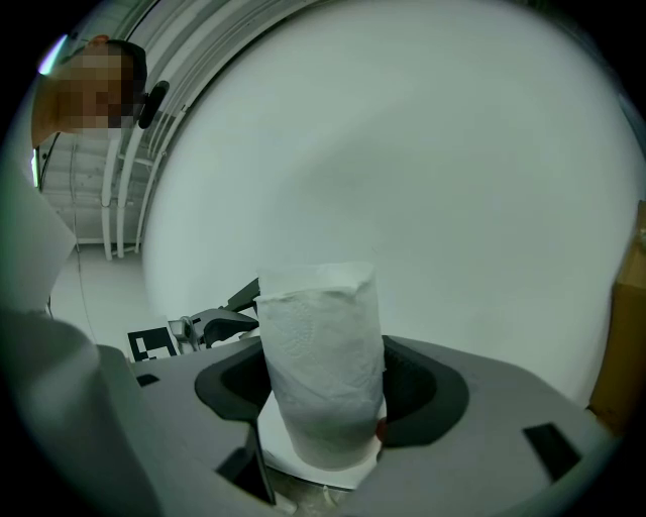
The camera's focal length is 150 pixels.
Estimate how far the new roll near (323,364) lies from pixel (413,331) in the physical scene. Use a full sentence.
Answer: Going straight from pixel (413,331) to the new roll near (323,364) covers 221 mm.
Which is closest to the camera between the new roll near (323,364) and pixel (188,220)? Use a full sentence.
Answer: Weighing the new roll near (323,364) against pixel (188,220) for camera distance, the nearer is the new roll near (323,364).
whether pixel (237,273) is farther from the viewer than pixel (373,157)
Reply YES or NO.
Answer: YES
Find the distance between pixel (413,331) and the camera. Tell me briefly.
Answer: The camera sees pixel (413,331) at a depth of 215 mm.
